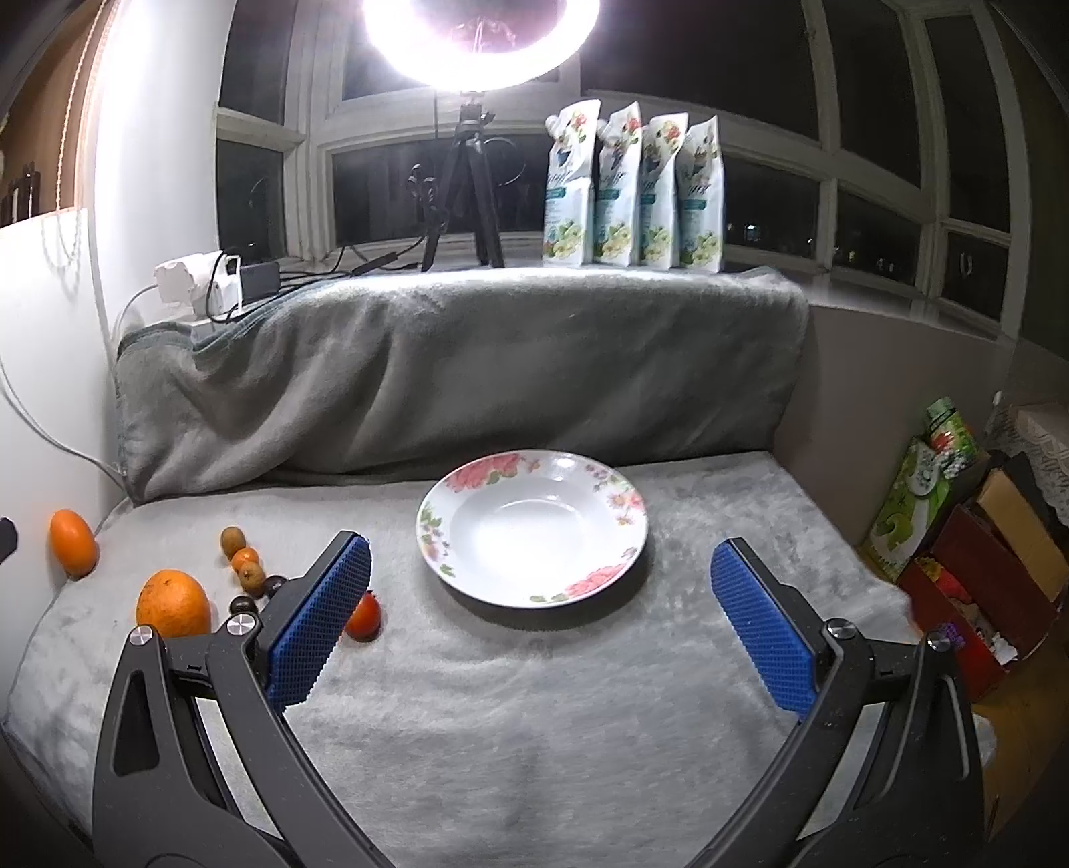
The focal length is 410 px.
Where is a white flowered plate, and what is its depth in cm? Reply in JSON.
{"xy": [533, 526], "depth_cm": 34.5}
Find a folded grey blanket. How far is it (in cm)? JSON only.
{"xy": [455, 374], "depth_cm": 36.4}
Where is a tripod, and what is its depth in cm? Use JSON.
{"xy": [465, 153], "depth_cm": 37.9}
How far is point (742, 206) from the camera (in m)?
1.035
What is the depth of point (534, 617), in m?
0.264
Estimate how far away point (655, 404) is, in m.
0.402
